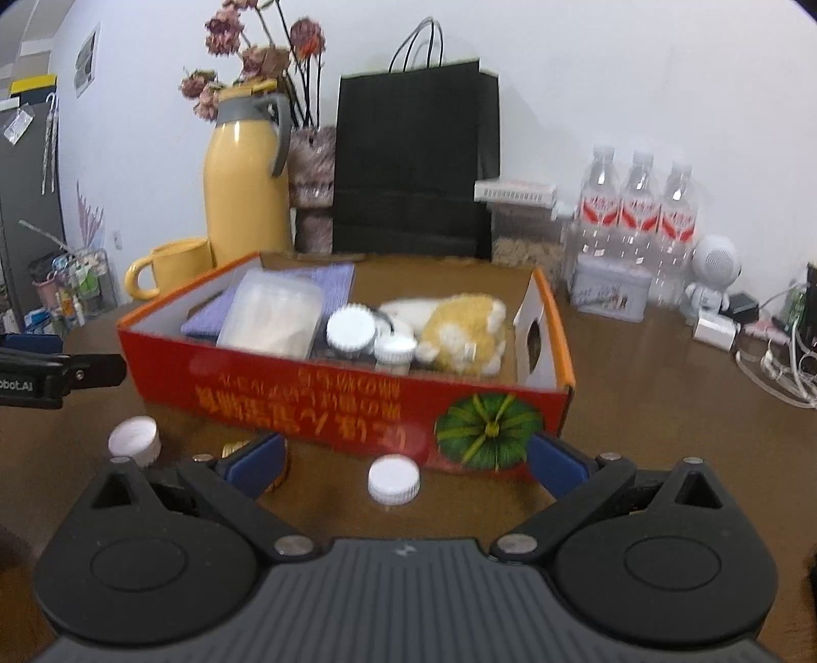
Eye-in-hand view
The vector from the small white cap at [394, 480] to the red box at [327, 393] has a length of 0.06 metres.
For the small white cap, the width is 0.03 metres.
The camera is separated from the small white cap by 0.20 metres.
In this image, the depth of the red box is roughly 0.21 metres.
